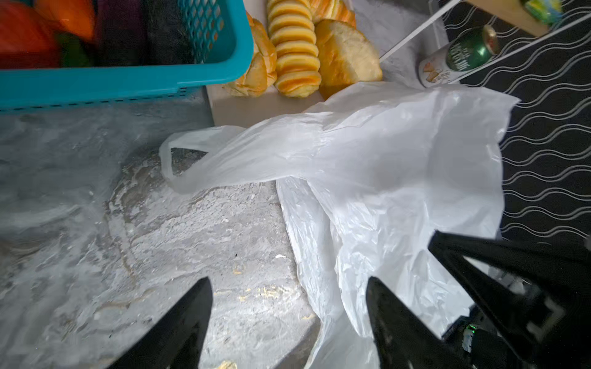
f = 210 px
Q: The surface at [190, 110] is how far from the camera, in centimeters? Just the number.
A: 24
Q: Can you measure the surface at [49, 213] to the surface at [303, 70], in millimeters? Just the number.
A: 285
